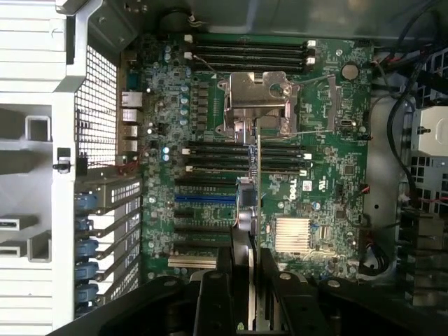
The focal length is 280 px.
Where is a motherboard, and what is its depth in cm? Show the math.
Position in the image: (197, 154)
Edges: (141, 157), (366, 156)
Apparent span = sqrt((366 - 141)**2 + (157 - 156)**2) = 225 px
Physical span ~ 28.3 cm
Depth = focal length * physical span / apparent span = 280 * 28.3 / 225 = 35.2 cm
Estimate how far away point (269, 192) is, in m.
0.350
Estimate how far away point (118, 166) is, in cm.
31.2
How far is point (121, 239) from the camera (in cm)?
29.0
